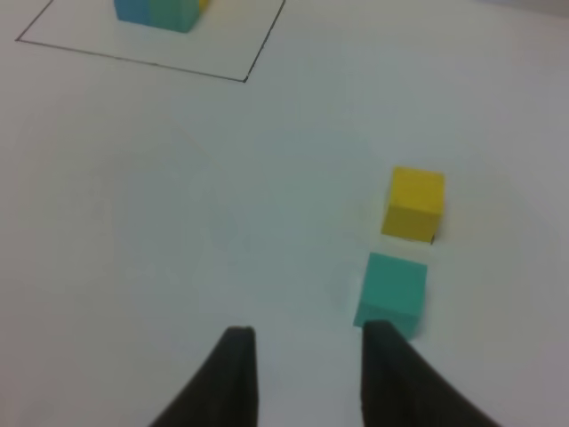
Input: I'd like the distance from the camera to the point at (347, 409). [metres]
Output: Approx. 0.348 m
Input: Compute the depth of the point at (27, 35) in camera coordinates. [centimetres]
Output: Approx. 57.6 cm
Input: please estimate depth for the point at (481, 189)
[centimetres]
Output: Approx. 46.8 cm
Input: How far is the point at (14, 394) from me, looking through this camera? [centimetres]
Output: Approx. 34.5 cm
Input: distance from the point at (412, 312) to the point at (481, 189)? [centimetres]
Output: Approx. 16.6 cm
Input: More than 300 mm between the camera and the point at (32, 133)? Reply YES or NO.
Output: YES
